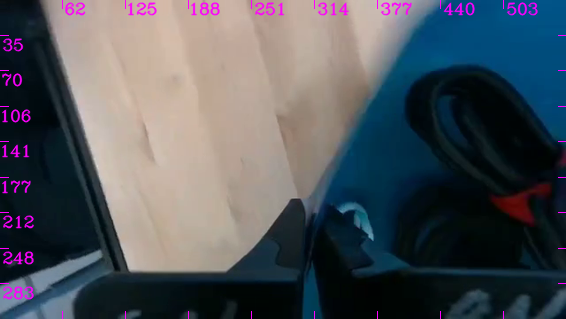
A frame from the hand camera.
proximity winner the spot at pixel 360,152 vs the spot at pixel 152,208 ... The spot at pixel 360,152
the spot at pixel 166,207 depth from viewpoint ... 0.188 metres
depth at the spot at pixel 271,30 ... 0.151 metres
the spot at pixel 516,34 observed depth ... 0.120 metres
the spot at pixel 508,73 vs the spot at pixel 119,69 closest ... The spot at pixel 508,73
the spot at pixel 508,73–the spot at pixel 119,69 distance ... 0.213 metres
